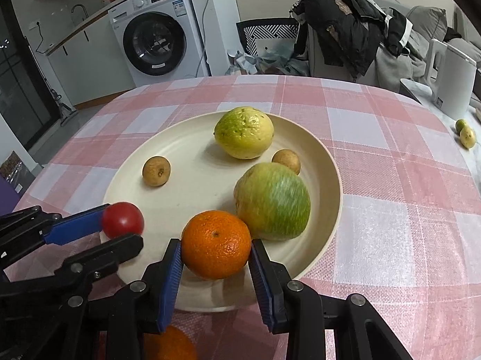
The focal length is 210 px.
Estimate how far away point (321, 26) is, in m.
0.601
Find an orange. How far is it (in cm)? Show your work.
Location: (215, 238)
Endpoints: (181, 245), (251, 245)
Apparent span = 251 - 181 = 70 px
True span ≈ 3.7 cm
Distance from the camera = focal length · true span / apparent span = 210 · 3.7 / 70 = 11.1 cm
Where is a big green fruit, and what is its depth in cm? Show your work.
Location: (272, 197)
Endpoints: (272, 162), (272, 239)
Apparent span = 239 - 162 = 77 px
True span ≈ 4.7 cm
Distance from the camera = focal length · true span / apparent span = 210 · 4.7 / 77 = 12.8 cm
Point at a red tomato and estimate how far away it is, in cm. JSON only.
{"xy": [122, 218], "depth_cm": 13.0}
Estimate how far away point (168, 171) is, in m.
0.195
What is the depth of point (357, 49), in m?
0.587
